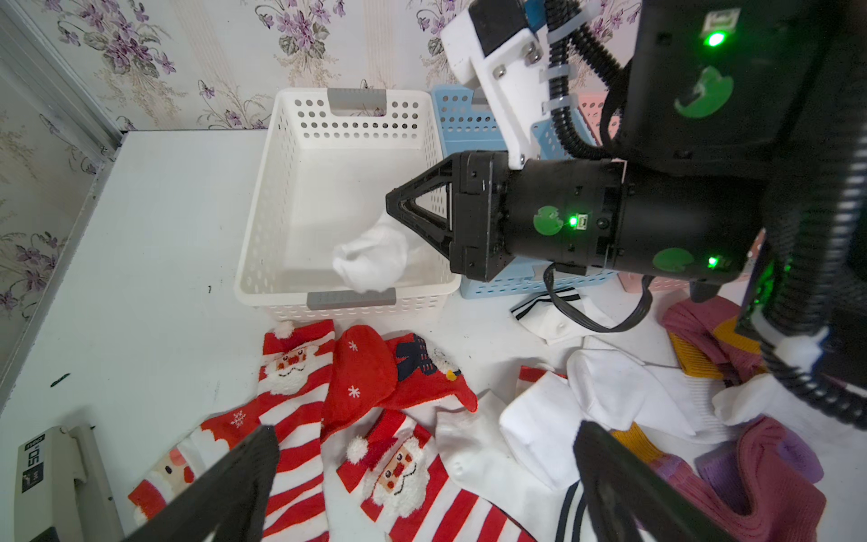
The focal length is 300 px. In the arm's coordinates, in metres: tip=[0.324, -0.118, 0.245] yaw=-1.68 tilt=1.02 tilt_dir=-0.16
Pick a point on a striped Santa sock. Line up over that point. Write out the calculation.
Striped Santa sock: pixel (393, 475)
Where the gripper would land: (409, 456)
Error right in the picture ≈ -0.014 m
Error up in the picture ≈ -0.015 m
Picture right, in the arm's axes = (cos(yaw), sin(yaw)) = (cos(-1.68), sin(-1.68)) = (-0.109, -0.994)
Picture up, in the arm's axes = (-sin(yaw), cos(yaw)) = (0.994, -0.109)
Move = error right × picture right + error up × picture up = -0.014 × (-0.109, -0.994) + (-0.015) × (0.994, -0.109) = (-0.013, 0.016) m
Goal = tip + move = (0.324, -0.118) + (-0.013, 0.016) = (0.311, -0.102) m
Distance to move = √((-0.013)² + 0.016²) = 0.021 m
Lined up to begin with (within 0.02 m)? 0.021 ≥ 0.02, so no
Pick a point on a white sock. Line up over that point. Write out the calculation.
White sock: pixel (483, 467)
Where the gripper would land: (409, 456)
Error right in the picture ≈ 0.068 m
Error up in the picture ≈ -0.009 m
Picture right, in the arm's axes = (cos(yaw), sin(yaw)) = (cos(-1.68), sin(-1.68)) = (-0.109, -0.994)
Picture up, in the arm's axes = (-sin(yaw), cos(yaw)) = (0.994, -0.109)
Move = error right × picture right + error up × picture up = 0.068 × (-0.109, -0.994) + (-0.009) × (0.994, -0.109) = (-0.016, -0.067) m
Goal = tip + move = (0.324, -0.118) + (-0.016, -0.067) = (0.308, -0.185) m
Distance to move = √((-0.016)² + (-0.067)²) = 0.069 m
Lined up to begin with (within 0.02 m)? 0.069 ≥ 0.02, so no
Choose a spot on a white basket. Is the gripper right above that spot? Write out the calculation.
White basket: pixel (332, 166)
Where the gripper would land: (409, 456)
Error right in the picture ≈ -0.126 m
Error up in the picture ≈ 0.353 m
Picture right, in the arm's axes = (cos(yaw), sin(yaw)) = (cos(-1.68), sin(-1.68)) = (-0.109, -0.994)
Picture up, in the arm's axes = (-sin(yaw), cos(yaw)) = (0.994, -0.109)
Move = error right × picture right + error up × picture up = -0.126 × (-0.109, -0.994) + 0.353 × (0.994, -0.109) = (0.365, 0.087) m
Goal = tip + move = (0.324, -0.118) + (0.365, 0.087) = (0.689, -0.031) m
Distance to move = √(0.365² + 0.087²) = 0.375 m
Lined up (within 0.02 m)? 0.375 ≥ 0.02, so no
